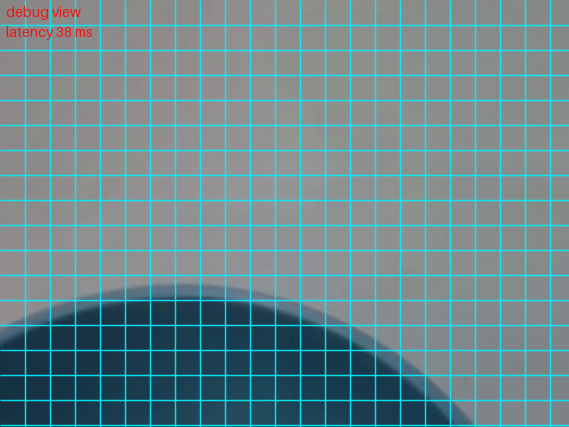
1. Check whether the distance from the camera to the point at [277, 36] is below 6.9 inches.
no
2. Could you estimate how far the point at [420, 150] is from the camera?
Around 11.9 inches.
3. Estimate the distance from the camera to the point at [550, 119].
Close to 11.7 inches.
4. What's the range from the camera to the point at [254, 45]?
About 13.1 inches.
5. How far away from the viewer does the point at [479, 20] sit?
Around 12.6 inches.
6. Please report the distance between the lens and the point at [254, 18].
Around 13.3 inches.
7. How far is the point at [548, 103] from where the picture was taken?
Depth: 11.8 inches.
